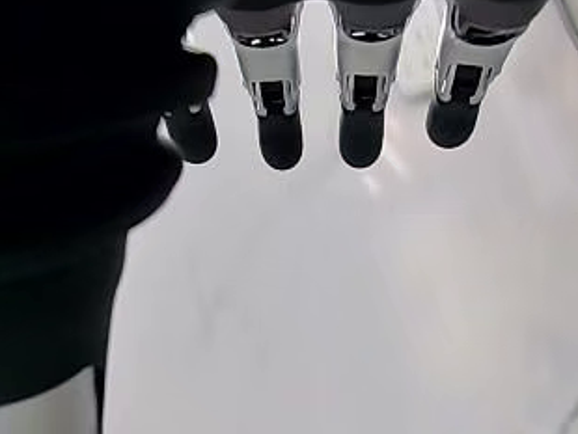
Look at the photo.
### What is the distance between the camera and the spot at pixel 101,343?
Maybe 0.074 m.

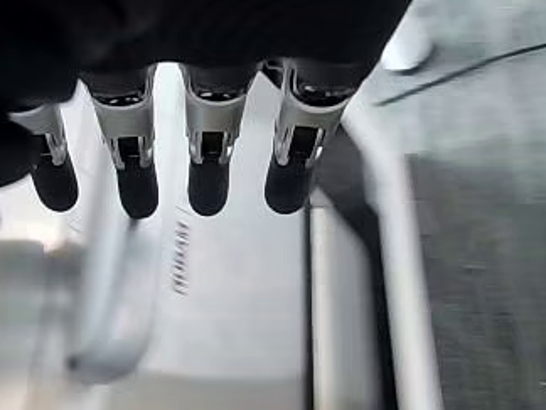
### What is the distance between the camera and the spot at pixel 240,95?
Maybe 0.128 m.

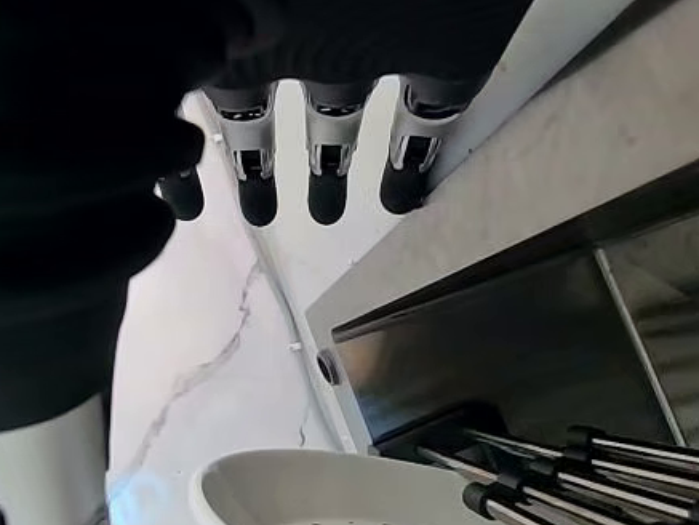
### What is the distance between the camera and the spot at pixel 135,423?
Maybe 0.484 m.

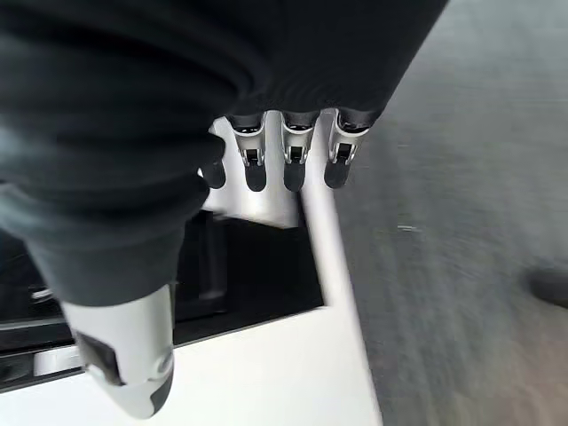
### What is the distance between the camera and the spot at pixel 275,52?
Maybe 0.062 m.

